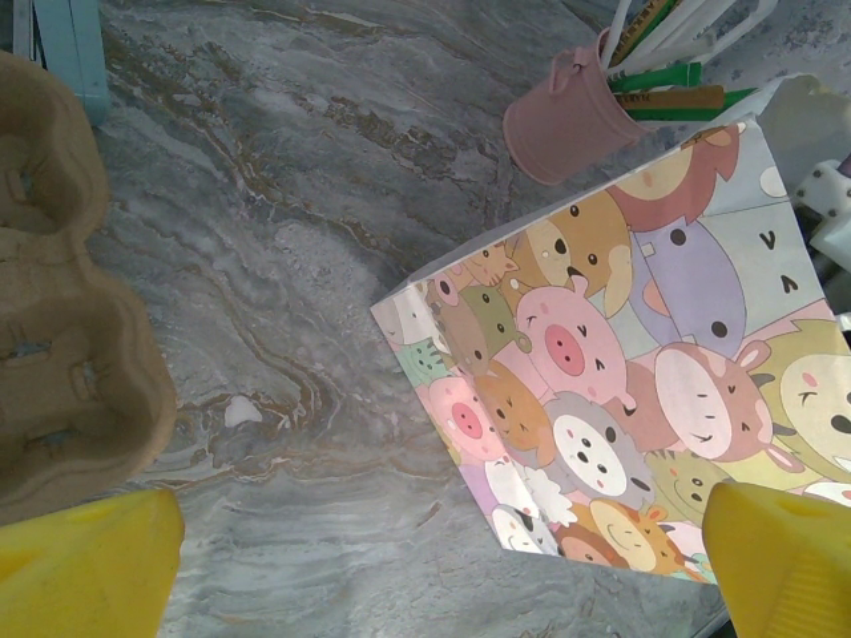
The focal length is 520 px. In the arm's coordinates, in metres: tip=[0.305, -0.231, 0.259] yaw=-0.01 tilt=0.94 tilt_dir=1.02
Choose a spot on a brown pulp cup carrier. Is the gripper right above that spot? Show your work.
Brown pulp cup carrier: at (87, 388)
Where the gripper would land: (185, 499)
Gap right in the picture ≈ -0.056 m
Gap up in the picture ≈ 0.054 m
Picture right, in the arm's axes = (cos(yaw), sin(yaw)) = (cos(-0.01), sin(-0.01)) = (1.000, -0.010)
Picture up, in the arm's axes = (-sin(yaw), cos(yaw)) = (0.010, 1.000)
Move = gap right * picture right + gap up * picture up = -0.056 * (1.000, -0.010) + 0.054 * (0.010, 1.000) = (-0.055, 0.055) m
Target = tip + move = (0.305, -0.231) + (-0.055, 0.055) = (0.250, -0.176) m
Length of the move = sqrt((-0.055)^2 + 0.055^2) = 0.078 m
Lined up (within 0.02 m)? 0.078 >= 0.02, so no
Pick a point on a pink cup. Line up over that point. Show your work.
Pink cup: at (568, 122)
Where the gripper would land: (185, 499)
Gap right in the picture ≈ 0.251 m
Gap up in the picture ≈ 0.309 m
Picture right, in the arm's axes = (cos(yaw), sin(yaw)) = (cos(-0.01), sin(-0.01)) = (1.000, -0.010)
Picture up, in the arm's axes = (-sin(yaw), cos(yaw)) = (0.010, 1.000)
Move = gap right * picture right + gap up * picture up = 0.251 * (1.000, -0.010) + 0.309 * (0.010, 1.000) = (0.254, 0.306) m
Target = tip + move = (0.305, -0.231) + (0.254, 0.306) = (0.559, 0.075) m
Length of the move = sqrt(0.254^2 + 0.306^2) = 0.398 m
Lined up already (within 0.02 m)? 0.398 >= 0.02, so no
